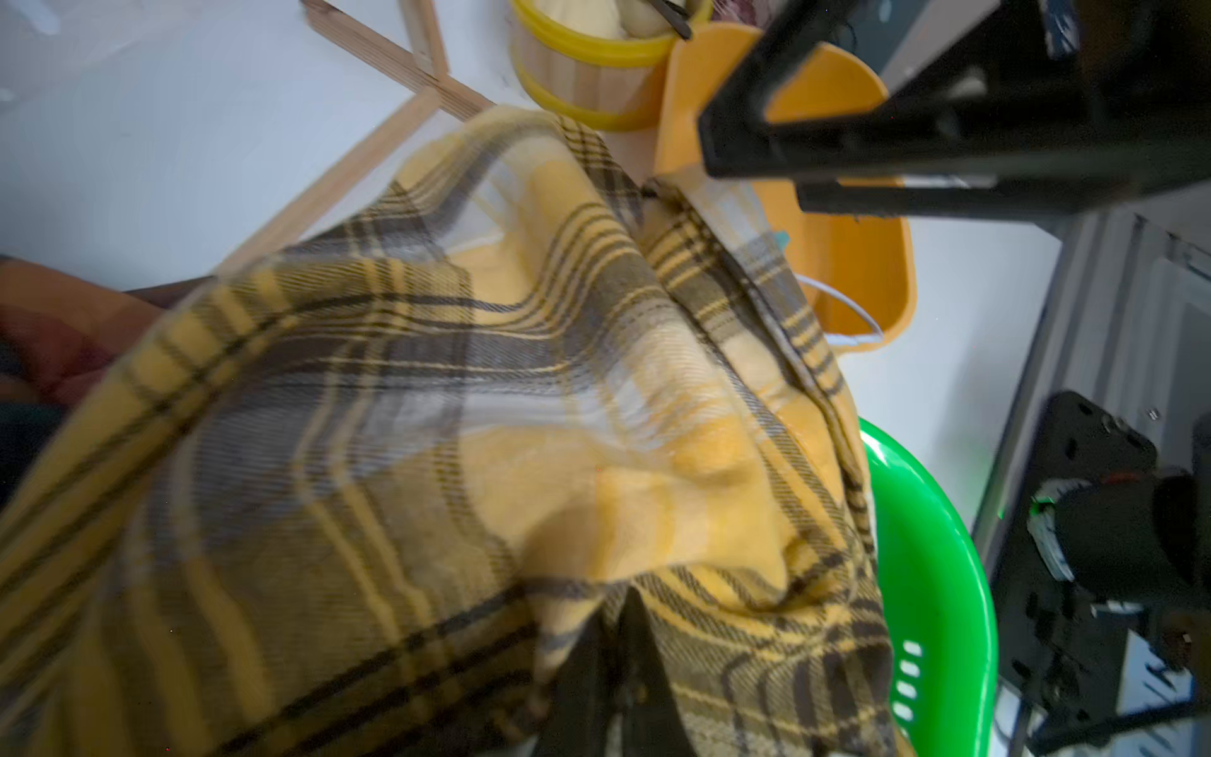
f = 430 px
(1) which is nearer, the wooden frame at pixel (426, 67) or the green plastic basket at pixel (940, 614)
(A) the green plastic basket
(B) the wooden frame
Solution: (A) the green plastic basket
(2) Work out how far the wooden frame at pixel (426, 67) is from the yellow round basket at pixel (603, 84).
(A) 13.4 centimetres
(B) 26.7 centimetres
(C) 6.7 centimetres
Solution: (A) 13.4 centimetres
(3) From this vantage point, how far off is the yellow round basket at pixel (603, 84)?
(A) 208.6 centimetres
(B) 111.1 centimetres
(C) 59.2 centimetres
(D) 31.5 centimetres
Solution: (D) 31.5 centimetres
